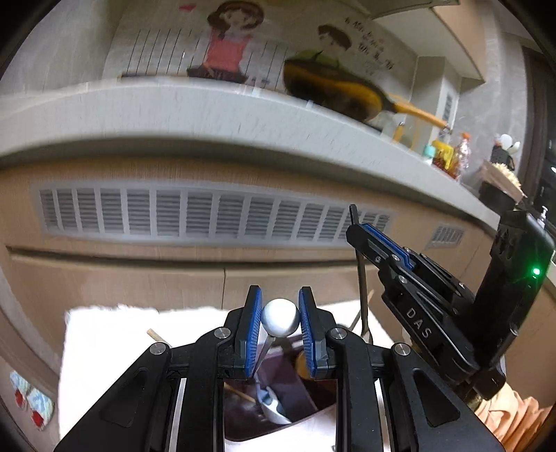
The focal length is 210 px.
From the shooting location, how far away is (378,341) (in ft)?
1.17

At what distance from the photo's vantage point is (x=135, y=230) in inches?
8.63

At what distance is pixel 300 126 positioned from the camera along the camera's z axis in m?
0.20

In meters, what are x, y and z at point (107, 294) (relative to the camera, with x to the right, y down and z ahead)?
(-0.272, 0.094, 0.247)

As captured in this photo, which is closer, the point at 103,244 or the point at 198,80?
the point at 103,244

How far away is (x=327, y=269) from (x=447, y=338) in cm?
30.3

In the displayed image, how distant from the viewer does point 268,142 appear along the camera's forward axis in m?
0.20

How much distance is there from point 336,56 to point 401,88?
0.42m

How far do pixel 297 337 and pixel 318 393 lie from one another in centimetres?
7.0

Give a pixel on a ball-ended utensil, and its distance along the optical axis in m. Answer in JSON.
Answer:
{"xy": [280, 317], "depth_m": 0.101}

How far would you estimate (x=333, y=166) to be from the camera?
0.26 meters

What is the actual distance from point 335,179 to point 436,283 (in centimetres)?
18.9

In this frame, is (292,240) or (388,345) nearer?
(292,240)

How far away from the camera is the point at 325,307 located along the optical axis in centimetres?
41.2

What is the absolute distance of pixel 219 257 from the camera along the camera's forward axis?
0.28 metres

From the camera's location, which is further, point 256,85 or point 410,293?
point 256,85

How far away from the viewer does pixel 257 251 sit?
29.6 centimetres

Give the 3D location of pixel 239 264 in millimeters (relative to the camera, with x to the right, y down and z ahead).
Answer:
(-58, 43, 314)
